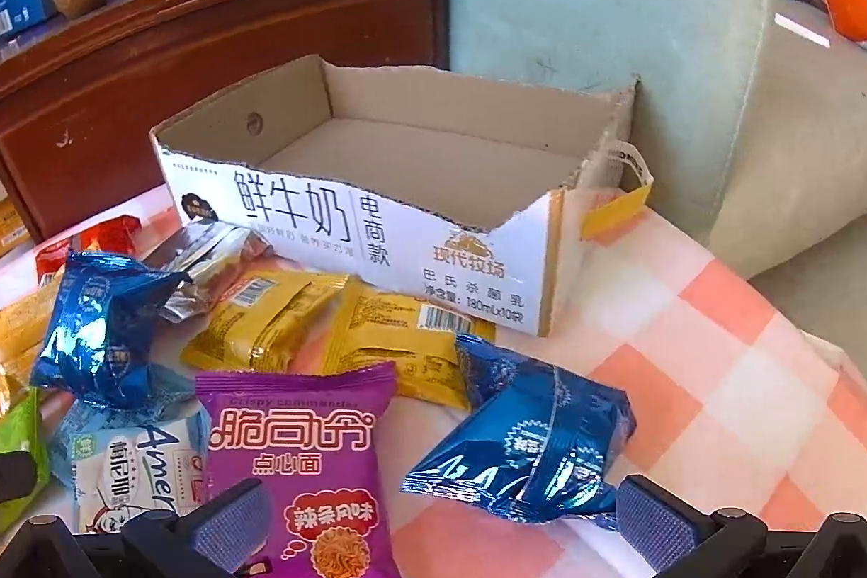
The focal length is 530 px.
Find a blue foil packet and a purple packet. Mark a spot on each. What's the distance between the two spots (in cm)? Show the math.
Blue foil packet: pixel (523, 439), depth ≈ 17.9 cm
Purple packet: pixel (304, 467), depth ≈ 20.0 cm
Gap across the image ≈ 8.4 cm
Depth gap = 20.0 − 17.9 = 2.1 cm
Total distance = √(gap across the image² + depth gap²) = √(8.4² + 2.1²) = 8.7 cm
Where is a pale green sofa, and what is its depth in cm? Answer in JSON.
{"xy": [658, 57], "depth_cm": 28.5}
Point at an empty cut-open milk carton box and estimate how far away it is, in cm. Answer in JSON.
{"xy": [375, 219], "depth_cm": 25.5}
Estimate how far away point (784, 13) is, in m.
0.77
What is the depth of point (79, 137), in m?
0.34
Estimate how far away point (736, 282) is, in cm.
30.0
